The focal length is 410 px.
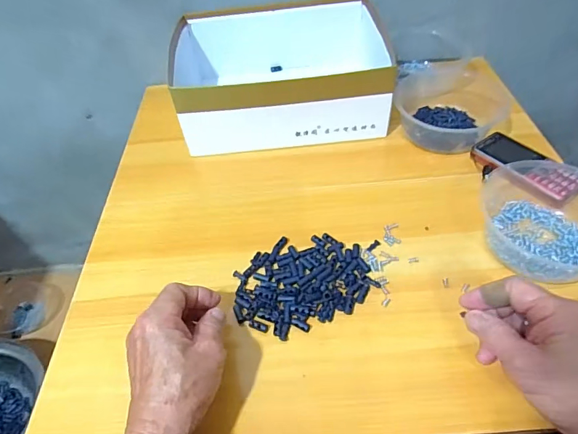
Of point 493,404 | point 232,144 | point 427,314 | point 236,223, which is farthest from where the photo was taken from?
point 232,144

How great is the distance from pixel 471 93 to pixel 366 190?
0.26 metres

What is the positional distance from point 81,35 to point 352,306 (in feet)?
2.05

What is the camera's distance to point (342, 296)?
414 mm

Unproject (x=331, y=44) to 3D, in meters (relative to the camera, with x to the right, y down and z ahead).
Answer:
(0.073, -0.293, 0.700)

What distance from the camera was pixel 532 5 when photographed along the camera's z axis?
2.250 ft

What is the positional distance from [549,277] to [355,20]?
489mm

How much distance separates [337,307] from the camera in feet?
1.34

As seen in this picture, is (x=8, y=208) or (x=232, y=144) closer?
(x=232, y=144)

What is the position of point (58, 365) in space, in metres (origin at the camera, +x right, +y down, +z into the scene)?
(-0.217, 0.141, 0.386)

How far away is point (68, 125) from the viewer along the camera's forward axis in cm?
80.1

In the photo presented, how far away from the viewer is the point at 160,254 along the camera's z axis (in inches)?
18.68

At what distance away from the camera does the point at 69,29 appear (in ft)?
2.21

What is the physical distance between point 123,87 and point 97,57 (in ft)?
0.20

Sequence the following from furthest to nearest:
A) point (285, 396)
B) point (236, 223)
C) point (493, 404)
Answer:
point (236, 223) > point (285, 396) > point (493, 404)

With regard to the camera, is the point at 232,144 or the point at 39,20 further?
the point at 39,20

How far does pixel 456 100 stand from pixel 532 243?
29.3cm

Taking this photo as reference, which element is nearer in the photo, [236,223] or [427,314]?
[427,314]

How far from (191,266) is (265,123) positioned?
23.1 cm

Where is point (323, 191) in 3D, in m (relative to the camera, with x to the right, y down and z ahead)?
(0.046, -0.034, 0.544)

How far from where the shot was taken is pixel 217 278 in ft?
1.45

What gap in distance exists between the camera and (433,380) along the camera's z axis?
355mm

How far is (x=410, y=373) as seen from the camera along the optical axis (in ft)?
1.20
